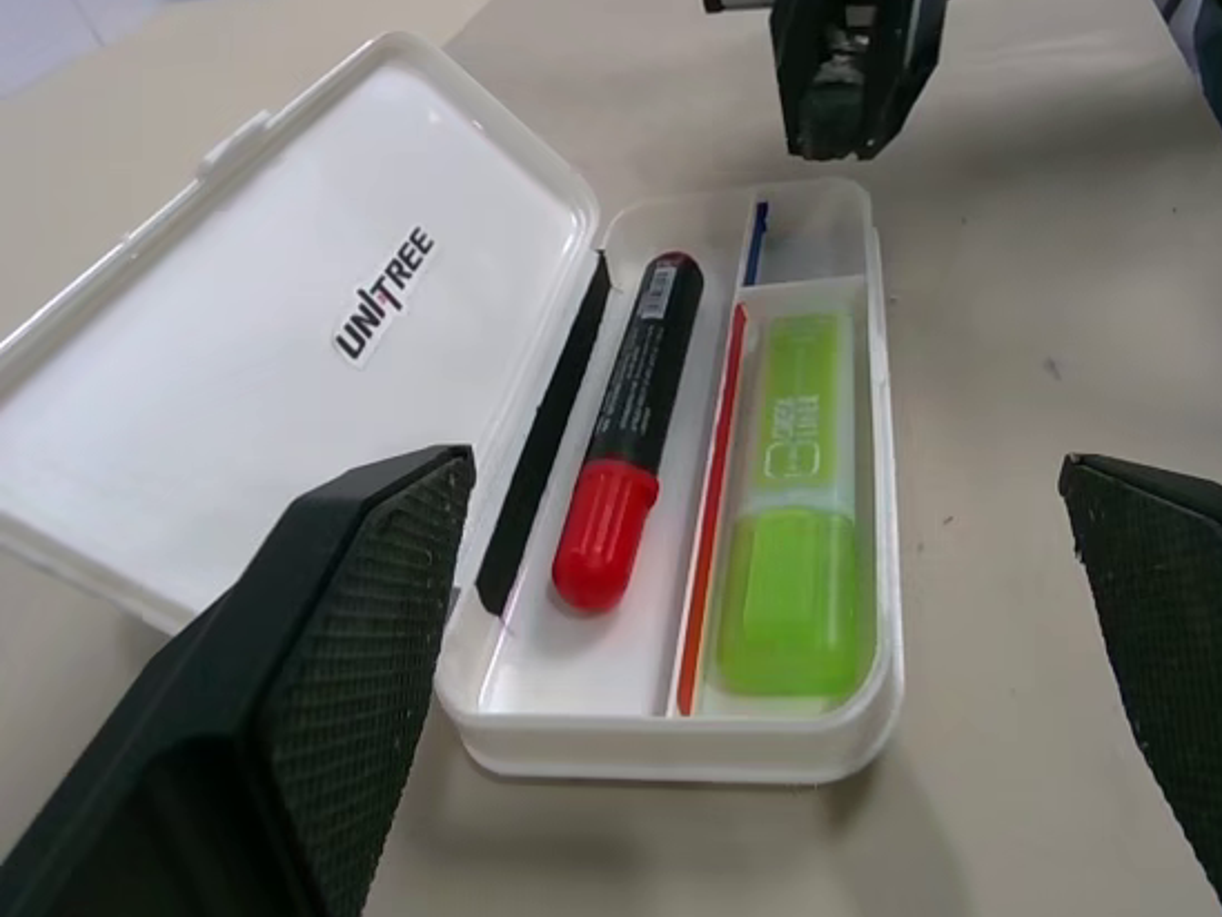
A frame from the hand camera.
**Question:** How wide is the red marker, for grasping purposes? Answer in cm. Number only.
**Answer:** 1.7

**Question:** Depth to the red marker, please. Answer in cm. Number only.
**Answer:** 21.2

